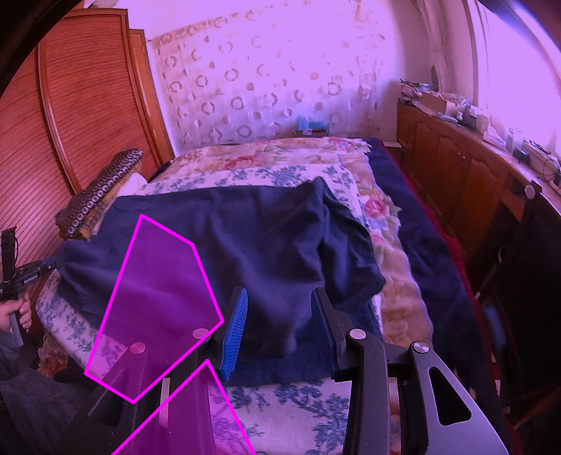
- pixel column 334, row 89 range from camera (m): 1.57
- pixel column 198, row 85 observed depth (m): 1.67
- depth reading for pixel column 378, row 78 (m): 1.38
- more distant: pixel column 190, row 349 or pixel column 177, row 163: pixel column 177, row 163
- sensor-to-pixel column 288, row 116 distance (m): 1.84
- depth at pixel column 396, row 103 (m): 1.51
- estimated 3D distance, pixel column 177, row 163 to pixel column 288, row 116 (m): 1.11
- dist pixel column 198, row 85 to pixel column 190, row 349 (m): 2.37
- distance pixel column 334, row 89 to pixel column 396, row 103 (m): 0.61
